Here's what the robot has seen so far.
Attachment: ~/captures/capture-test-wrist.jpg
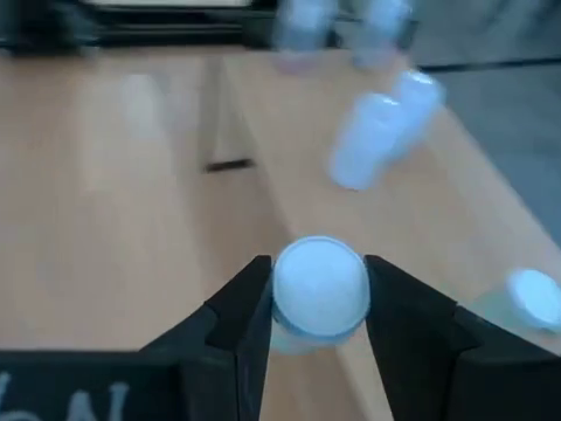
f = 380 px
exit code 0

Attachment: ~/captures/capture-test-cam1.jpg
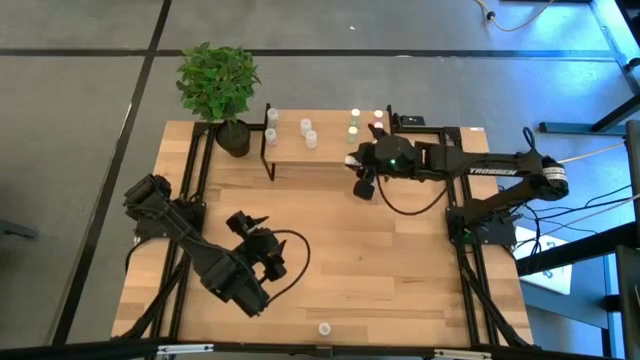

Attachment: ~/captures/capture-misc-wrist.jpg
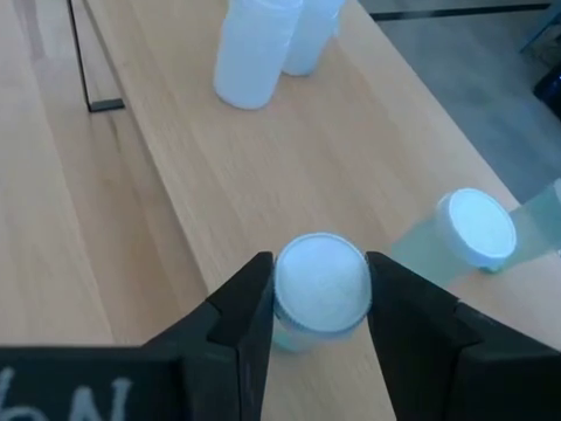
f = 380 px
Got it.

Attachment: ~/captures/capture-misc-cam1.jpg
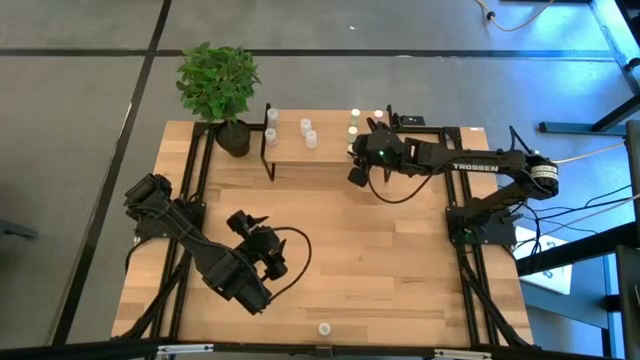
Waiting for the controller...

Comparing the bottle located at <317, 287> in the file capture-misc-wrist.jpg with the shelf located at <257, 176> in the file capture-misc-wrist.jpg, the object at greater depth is the shelf.
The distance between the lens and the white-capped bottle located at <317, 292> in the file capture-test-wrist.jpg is 0.098 m.
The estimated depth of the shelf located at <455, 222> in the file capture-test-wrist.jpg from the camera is 0.270 m.
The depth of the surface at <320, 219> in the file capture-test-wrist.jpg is 0.250 m.
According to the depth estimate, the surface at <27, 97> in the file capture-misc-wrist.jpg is 0.339 m from the camera.
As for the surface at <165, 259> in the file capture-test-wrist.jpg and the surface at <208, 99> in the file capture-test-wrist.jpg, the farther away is the surface at <208, 99> in the file capture-test-wrist.jpg.
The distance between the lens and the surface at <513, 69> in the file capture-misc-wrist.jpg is 2.385 m.
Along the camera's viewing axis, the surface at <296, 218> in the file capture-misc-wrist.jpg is 0.178 m out.
